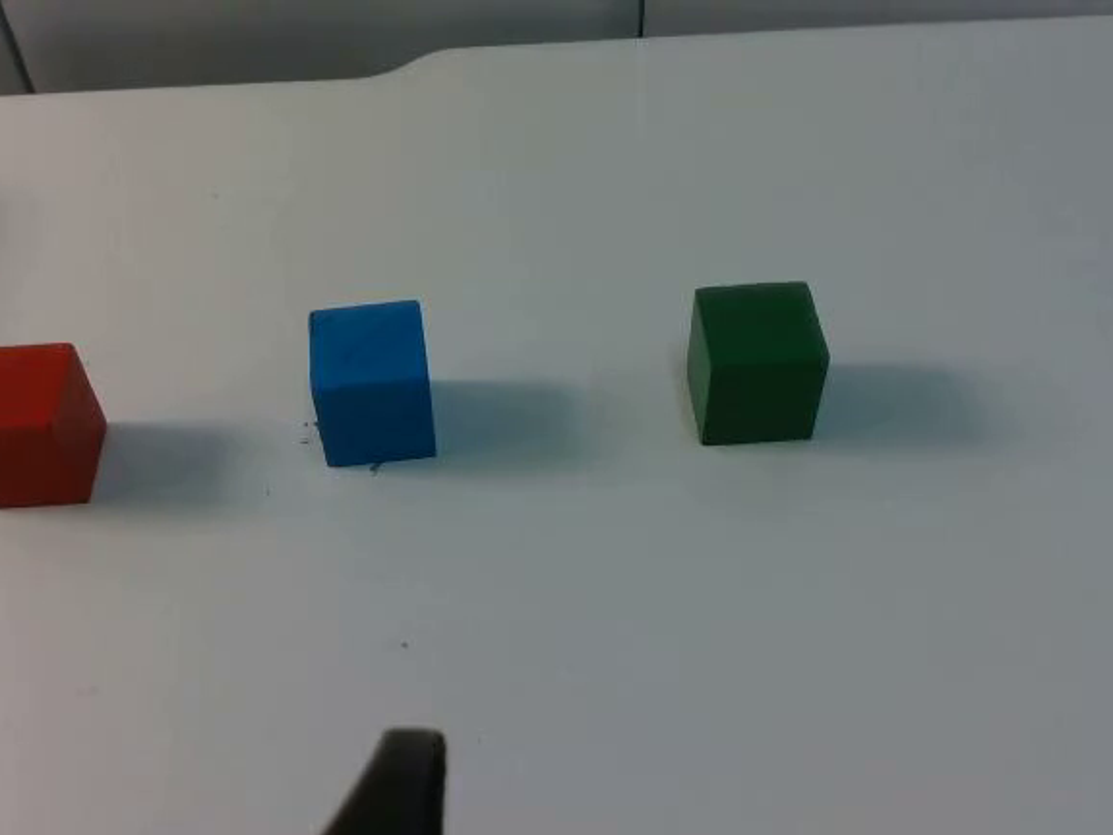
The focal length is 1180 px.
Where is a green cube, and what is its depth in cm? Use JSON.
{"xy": [759, 361], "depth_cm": 48.3}
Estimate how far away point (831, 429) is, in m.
0.53
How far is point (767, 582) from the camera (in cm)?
47.3
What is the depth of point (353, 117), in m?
0.70
